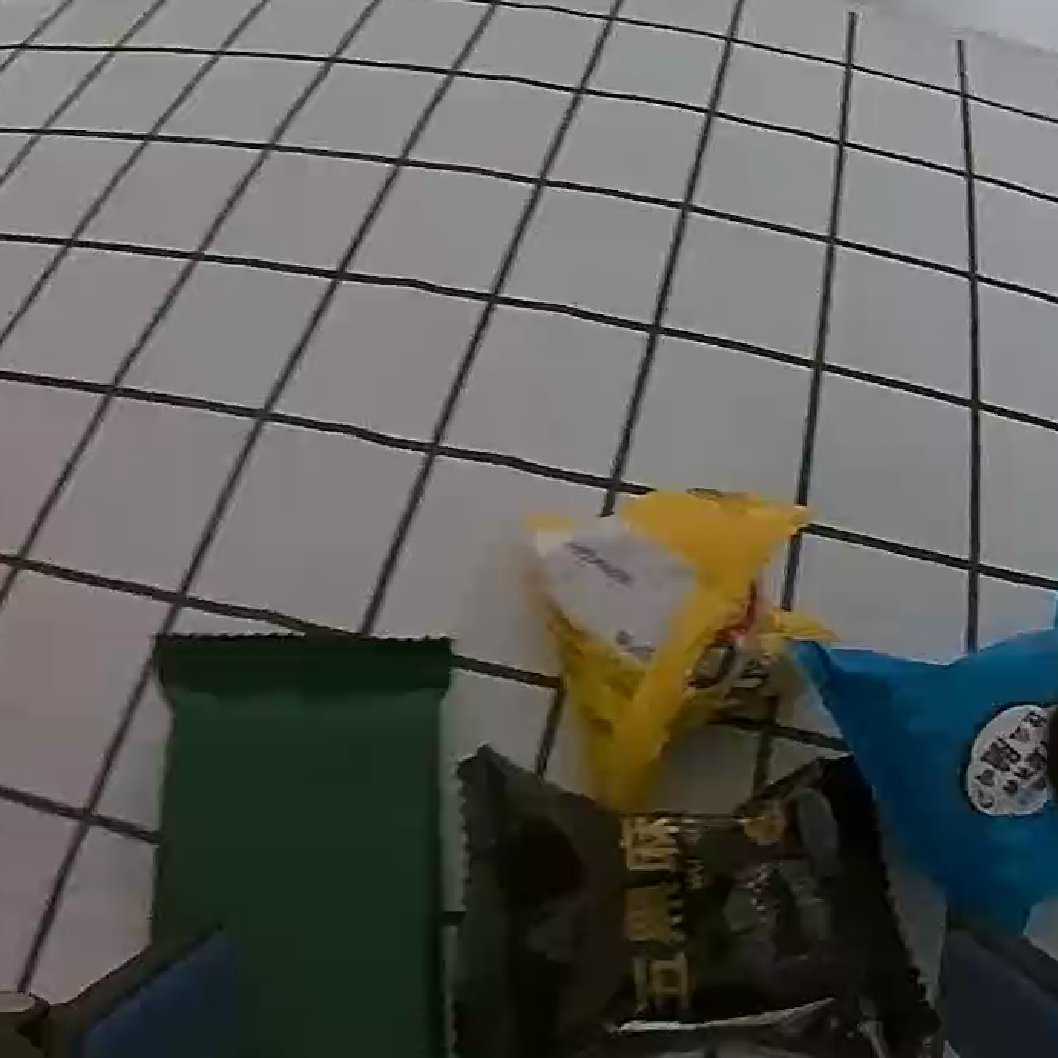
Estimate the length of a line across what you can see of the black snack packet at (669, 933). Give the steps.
Physical size ≈ 6.6 cm
Edge pixels: (462, 933), (899, 933)
Apparent size = 899 - 462 = 437 px
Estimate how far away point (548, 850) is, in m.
0.161
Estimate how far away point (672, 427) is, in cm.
23.8
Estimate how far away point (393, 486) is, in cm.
22.5
